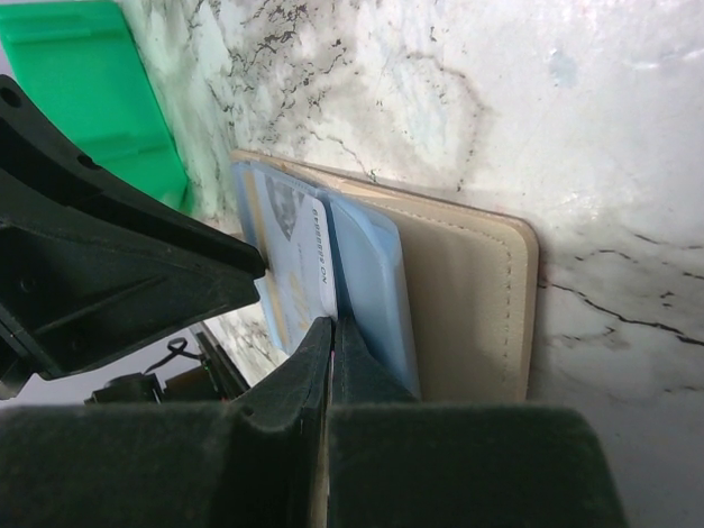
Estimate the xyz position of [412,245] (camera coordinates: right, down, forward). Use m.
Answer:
(0.014, -0.004, 0.104)

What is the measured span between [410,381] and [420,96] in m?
0.07

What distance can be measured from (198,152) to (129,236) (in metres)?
0.12

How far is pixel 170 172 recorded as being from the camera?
0.32m

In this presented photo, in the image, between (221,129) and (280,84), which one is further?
(221,129)

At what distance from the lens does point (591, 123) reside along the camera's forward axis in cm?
6.0

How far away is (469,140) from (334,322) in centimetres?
7.4

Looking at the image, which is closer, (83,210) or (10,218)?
(10,218)

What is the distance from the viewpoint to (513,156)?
7.3 centimetres

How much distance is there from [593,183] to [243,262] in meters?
0.15

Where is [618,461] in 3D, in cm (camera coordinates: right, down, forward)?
(4.6, 3.4, 7.5)

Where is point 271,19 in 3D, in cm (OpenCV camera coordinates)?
(-2.4, -7.2, 13.0)

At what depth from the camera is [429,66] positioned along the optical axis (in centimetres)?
8.2

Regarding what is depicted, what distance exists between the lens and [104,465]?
0.03 m

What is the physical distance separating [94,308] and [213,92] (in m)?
0.11

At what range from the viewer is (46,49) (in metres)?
0.29

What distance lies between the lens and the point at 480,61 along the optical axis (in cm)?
7.2

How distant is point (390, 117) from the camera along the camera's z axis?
0.10 meters

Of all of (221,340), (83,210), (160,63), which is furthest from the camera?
(221,340)

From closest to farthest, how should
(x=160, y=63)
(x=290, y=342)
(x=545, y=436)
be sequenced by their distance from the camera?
1. (x=545, y=436)
2. (x=290, y=342)
3. (x=160, y=63)

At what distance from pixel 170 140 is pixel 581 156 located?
0.31 metres

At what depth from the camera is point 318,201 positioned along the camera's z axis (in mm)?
129

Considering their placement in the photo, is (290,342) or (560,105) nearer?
(560,105)
